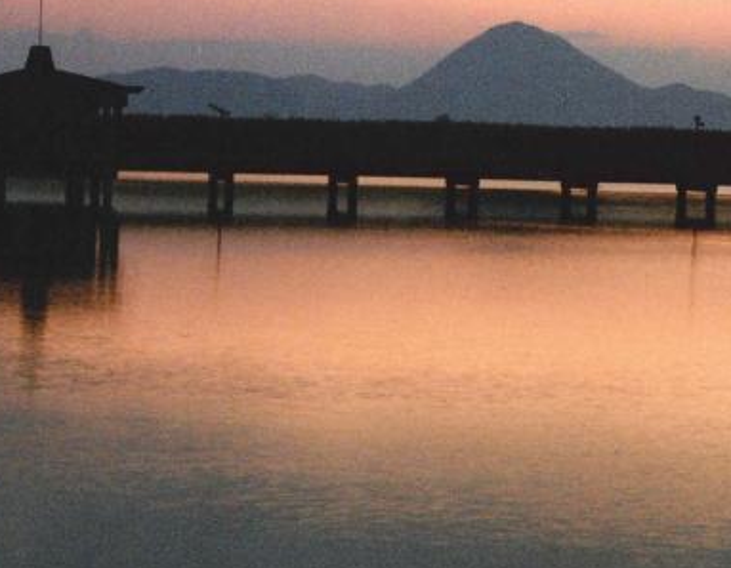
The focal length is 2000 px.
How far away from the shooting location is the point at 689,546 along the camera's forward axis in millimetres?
15483

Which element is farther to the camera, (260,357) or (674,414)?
(260,357)

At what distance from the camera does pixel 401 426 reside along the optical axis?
2128cm

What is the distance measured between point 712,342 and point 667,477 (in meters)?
13.0

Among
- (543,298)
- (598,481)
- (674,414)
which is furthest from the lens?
(543,298)

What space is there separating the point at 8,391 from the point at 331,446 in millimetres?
4929

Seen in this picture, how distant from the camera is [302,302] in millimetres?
36380

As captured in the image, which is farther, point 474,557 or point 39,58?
point 39,58

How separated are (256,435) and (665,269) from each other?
29418mm

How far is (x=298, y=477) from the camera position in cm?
1803

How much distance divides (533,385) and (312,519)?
9.29 metres

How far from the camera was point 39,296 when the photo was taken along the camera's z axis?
35.0m

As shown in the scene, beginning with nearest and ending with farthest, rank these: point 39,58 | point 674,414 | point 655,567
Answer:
1. point 655,567
2. point 674,414
3. point 39,58

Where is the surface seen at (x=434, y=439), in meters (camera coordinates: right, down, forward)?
(0.70, 1.58, 20.40)

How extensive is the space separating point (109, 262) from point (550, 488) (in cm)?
2851

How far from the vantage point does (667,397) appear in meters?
24.5

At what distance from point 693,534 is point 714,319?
19.5 metres

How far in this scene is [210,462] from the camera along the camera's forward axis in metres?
18.7

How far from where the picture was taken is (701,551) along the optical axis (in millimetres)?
15295

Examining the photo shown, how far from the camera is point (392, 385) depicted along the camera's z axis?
24.7 meters

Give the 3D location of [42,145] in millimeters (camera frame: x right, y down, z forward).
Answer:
(-10829, -4647, 67412)

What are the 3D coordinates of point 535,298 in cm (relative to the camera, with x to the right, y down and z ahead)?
(325, 27, 3828)

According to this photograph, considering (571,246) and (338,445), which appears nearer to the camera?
(338,445)
